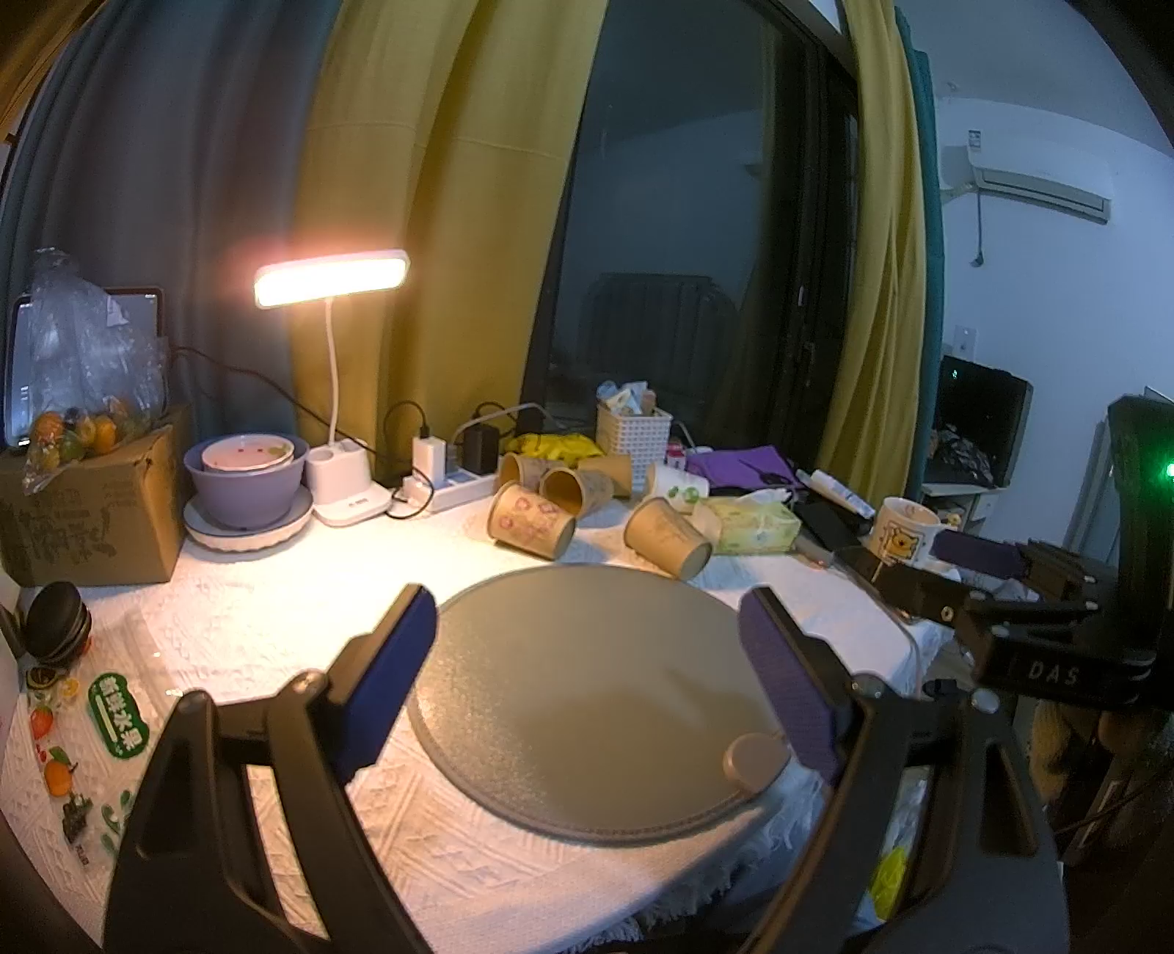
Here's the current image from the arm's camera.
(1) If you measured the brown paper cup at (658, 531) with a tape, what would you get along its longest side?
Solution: 3.9 in
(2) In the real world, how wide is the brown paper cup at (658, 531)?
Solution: 2.4 in
